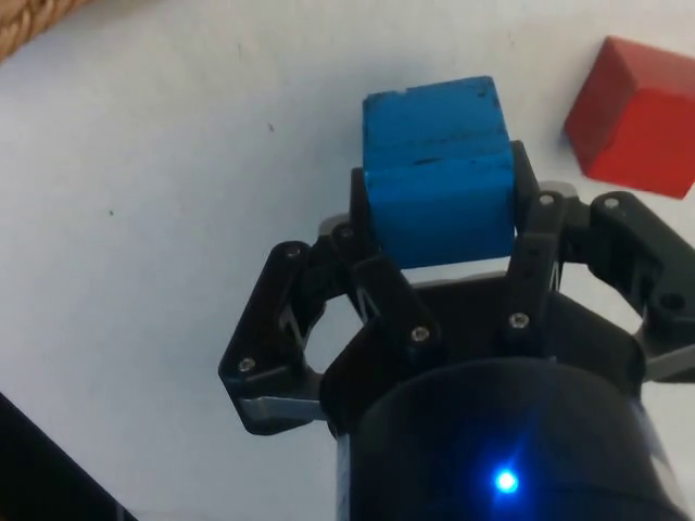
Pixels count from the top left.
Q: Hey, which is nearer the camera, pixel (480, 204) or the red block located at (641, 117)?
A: pixel (480, 204)
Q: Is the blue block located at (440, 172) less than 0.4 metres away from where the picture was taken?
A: yes
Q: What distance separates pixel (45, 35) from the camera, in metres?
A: 0.318 metres
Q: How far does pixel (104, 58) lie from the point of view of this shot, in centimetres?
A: 32.5 centimetres
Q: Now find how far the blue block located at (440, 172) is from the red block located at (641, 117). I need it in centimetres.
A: 13.5 centimetres
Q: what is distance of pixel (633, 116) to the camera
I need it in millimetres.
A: 283 millimetres
